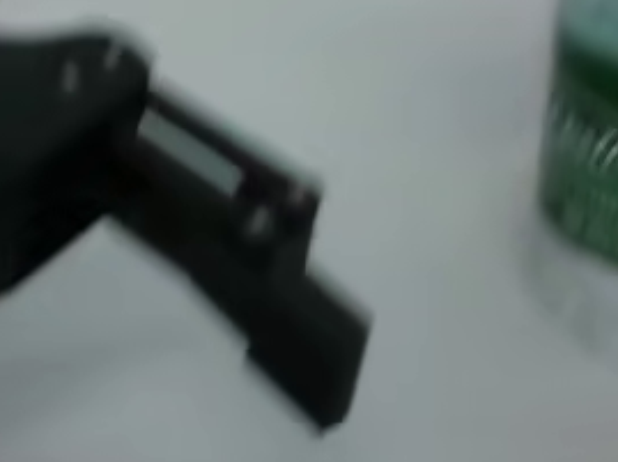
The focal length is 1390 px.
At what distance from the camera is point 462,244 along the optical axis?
1.254 ft

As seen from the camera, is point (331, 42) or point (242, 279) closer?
point (242, 279)

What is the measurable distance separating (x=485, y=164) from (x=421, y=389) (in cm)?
9.5

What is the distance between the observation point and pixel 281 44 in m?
0.467

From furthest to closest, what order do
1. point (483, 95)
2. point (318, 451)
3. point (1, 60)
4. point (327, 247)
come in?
point (483, 95), point (327, 247), point (318, 451), point (1, 60)

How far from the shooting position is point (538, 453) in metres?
0.324

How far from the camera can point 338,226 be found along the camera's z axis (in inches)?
15.33

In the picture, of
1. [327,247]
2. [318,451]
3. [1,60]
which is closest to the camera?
[1,60]

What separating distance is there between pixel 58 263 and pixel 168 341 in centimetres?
4.5

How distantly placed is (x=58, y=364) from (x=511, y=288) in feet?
0.390

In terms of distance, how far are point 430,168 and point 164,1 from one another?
0.135 m

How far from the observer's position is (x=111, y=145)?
228 mm

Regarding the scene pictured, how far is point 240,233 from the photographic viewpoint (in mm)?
221

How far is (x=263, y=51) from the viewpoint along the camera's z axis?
18.24 inches

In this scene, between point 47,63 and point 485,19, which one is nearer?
point 47,63

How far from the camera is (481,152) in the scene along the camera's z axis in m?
0.416

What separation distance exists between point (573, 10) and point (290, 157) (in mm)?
130

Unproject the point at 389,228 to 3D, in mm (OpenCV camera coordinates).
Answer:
(22, -1, 388)

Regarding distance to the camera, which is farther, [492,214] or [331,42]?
[331,42]

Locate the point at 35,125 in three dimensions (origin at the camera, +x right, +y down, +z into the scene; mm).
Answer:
(-42, -16, 211)

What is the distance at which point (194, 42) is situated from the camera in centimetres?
47.0

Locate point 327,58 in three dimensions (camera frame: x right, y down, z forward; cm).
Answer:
(0.6, -5.7, 46.0)

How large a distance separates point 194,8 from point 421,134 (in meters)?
0.110
